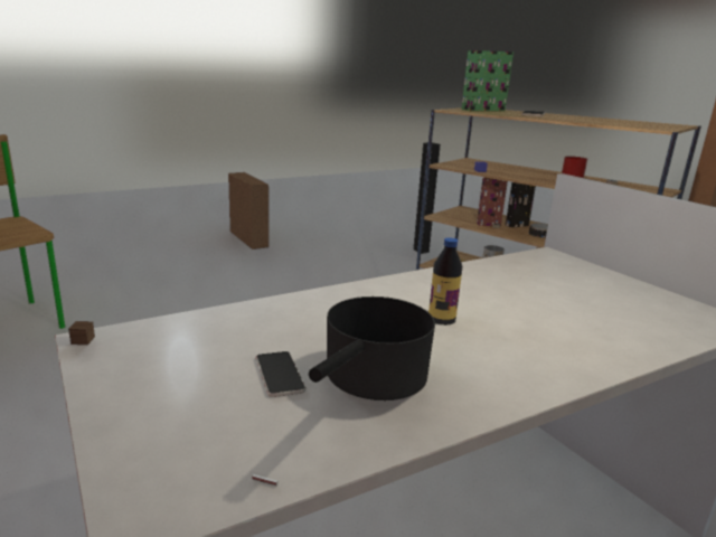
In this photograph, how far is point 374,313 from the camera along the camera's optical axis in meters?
1.123

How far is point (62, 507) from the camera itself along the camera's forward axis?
1.502 m

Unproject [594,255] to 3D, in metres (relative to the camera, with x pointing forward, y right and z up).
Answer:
(1.725, 0.719, 0.039)

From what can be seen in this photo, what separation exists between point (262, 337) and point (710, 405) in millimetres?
1193

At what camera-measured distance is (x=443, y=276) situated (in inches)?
48.43

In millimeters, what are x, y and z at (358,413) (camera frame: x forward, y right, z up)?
(931, 1, -246)

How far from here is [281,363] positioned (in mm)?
1053

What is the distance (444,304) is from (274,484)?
0.624 metres

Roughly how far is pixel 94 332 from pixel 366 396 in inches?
23.34

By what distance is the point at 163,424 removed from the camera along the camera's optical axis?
0.866 meters

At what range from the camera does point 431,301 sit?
1272 mm

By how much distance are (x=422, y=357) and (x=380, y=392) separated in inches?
3.74

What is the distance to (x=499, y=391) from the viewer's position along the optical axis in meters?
1.026

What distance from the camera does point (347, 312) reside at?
109.8cm

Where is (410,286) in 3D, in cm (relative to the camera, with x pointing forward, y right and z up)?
(147.5, 13.8, -4.9)

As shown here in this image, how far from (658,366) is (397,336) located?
1.729 ft

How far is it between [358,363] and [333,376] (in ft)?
0.253

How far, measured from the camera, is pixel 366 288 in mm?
1451
